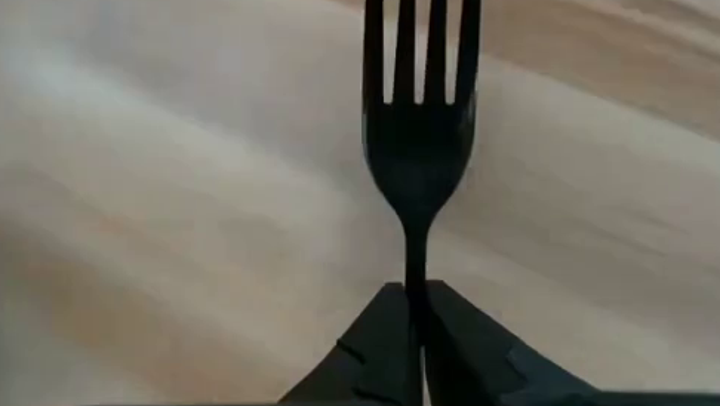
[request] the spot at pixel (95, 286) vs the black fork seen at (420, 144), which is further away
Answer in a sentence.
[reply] From the camera's viewpoint, the farther of the spot at pixel (95, 286) and the black fork seen at (420, 144) is the spot at pixel (95, 286).
